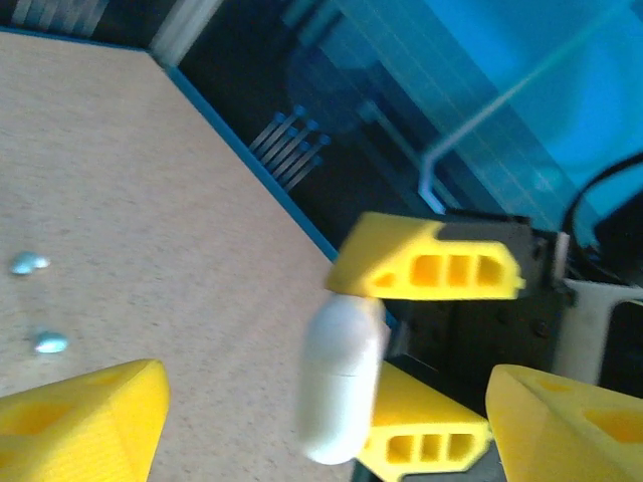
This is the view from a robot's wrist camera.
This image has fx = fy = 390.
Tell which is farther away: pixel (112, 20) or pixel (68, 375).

Pixel (112, 20).

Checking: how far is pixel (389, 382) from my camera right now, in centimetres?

16.5 centimetres.

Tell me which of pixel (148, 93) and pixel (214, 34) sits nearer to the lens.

Pixel (148, 93).

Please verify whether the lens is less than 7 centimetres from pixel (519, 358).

No.

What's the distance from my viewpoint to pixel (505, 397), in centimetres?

8.2 centimetres.

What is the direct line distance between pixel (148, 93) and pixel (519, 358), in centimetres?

68.2 centimetres.

